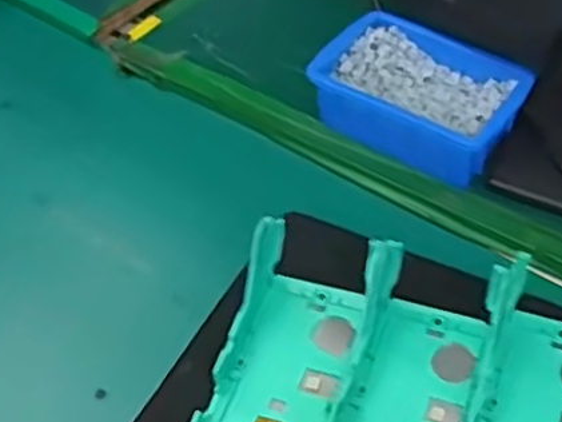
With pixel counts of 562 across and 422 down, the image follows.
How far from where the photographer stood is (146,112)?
0.735 meters

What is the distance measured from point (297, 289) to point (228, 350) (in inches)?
2.69

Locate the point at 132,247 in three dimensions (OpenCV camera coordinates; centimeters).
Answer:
(-15.1, 3.8, 85.8)

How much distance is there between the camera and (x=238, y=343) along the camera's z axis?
0.493 metres

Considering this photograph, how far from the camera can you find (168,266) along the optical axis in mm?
865

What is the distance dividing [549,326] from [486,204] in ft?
0.332

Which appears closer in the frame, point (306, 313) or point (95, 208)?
point (306, 313)

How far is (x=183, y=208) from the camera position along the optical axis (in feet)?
2.680

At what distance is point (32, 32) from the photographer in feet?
2.320

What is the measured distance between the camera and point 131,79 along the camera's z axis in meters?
0.709

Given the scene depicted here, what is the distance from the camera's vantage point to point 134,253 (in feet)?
2.827

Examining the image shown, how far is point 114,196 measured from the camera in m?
0.817

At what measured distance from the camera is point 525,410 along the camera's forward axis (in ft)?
1.464

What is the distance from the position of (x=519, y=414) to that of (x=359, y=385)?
0.094 meters

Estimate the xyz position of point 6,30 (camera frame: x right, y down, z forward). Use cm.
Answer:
(-23.5, -15.7, 72.6)

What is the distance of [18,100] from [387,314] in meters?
0.396

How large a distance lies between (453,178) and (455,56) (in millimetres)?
110

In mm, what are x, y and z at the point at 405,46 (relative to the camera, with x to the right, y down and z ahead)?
(97, -129, 611)

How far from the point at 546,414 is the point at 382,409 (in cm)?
9.5
